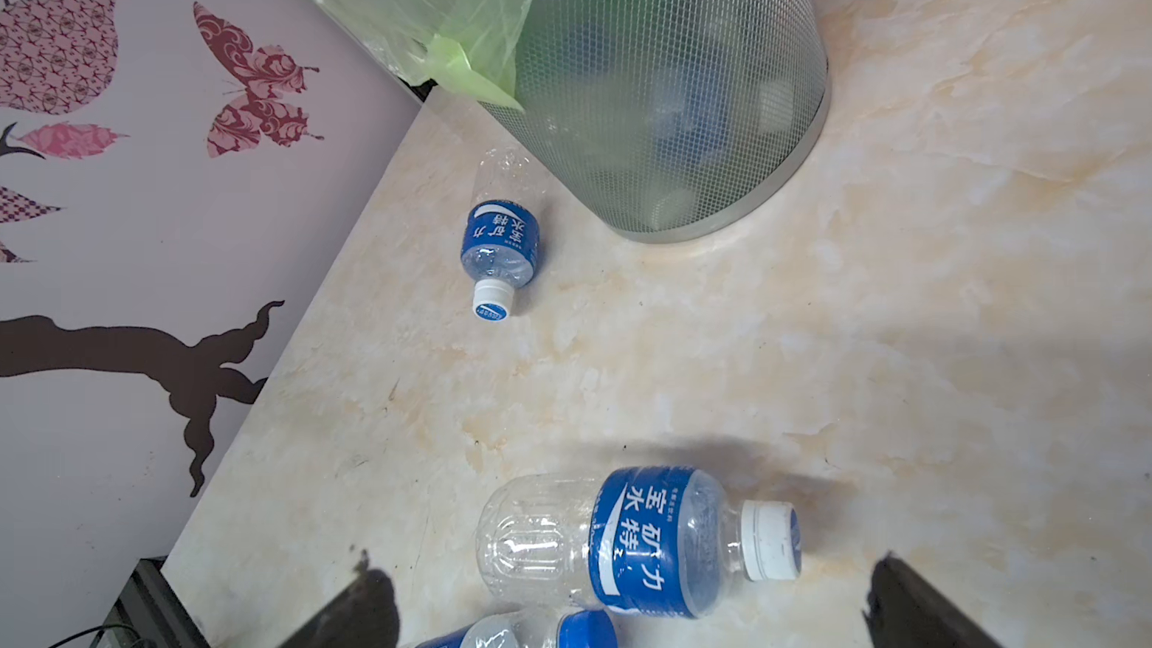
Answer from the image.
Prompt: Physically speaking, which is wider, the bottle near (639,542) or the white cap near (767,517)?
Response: bottle

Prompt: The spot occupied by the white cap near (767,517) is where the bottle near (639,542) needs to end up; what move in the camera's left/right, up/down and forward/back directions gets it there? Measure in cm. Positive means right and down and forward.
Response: (5.6, -1.1, -0.2)

